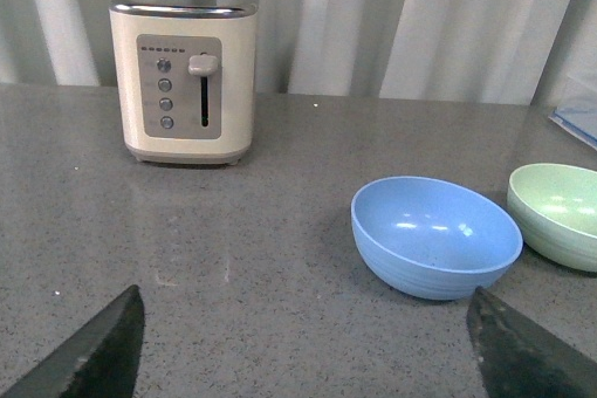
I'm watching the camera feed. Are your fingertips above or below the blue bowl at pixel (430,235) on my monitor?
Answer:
The fingertips appear below the blue bowl at pixel (430,235) in the picture.
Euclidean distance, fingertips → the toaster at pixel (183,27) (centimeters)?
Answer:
roughly 40.1 centimeters
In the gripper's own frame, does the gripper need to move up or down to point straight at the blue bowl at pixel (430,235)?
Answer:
Go down.
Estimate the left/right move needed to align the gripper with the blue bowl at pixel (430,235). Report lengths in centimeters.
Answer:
About 15.0 centimeters to the right.
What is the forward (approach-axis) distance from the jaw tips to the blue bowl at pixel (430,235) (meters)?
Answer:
0.278 meters more.
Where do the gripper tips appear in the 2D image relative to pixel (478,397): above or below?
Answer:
The gripper tips appear above pixel (478,397) in the 2D image.
